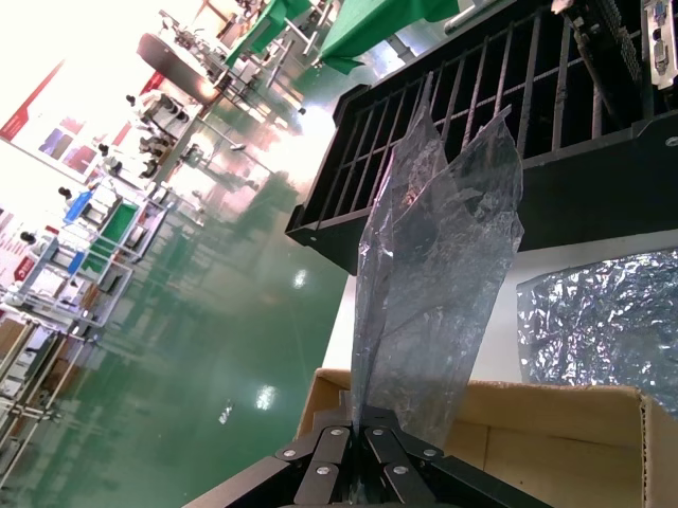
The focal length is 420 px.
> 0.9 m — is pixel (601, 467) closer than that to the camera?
yes
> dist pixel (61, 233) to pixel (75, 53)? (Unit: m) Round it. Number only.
2.8
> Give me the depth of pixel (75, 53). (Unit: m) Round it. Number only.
6.3
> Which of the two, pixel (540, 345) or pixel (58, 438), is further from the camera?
pixel (58, 438)
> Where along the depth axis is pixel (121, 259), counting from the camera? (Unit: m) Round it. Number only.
6.1
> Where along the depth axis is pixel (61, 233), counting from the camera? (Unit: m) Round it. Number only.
5.6
